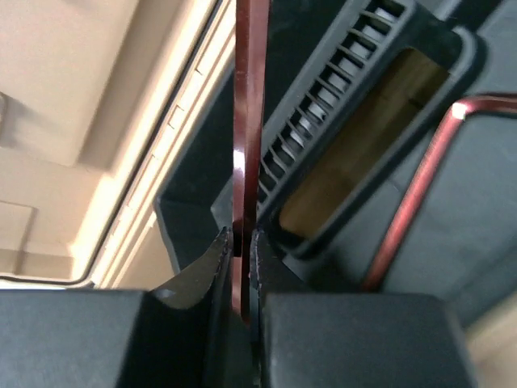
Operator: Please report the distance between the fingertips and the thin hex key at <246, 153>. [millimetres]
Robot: Measured at the fingertips, my distance to the thin hex key at <246, 153> is 48 mm.
